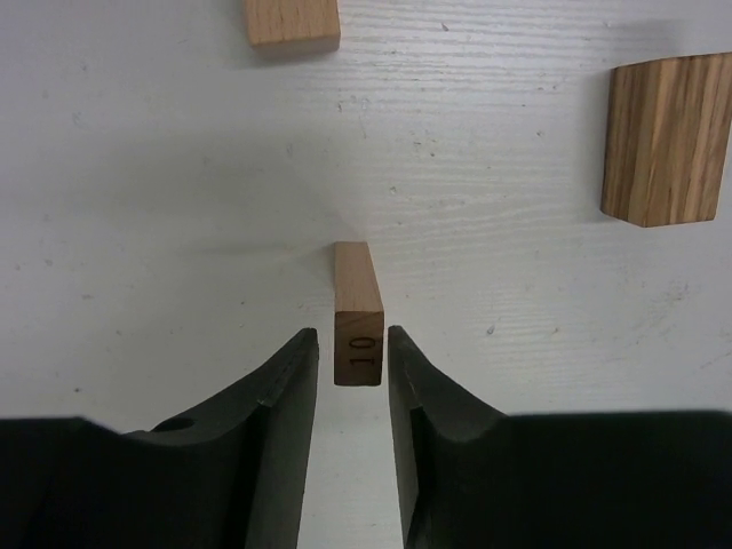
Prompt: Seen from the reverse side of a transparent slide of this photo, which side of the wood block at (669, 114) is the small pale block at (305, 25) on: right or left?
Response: right

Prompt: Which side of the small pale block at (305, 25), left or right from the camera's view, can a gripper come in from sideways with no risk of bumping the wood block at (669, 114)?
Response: left

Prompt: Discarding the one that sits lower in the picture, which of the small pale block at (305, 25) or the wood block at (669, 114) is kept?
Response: the small pale block

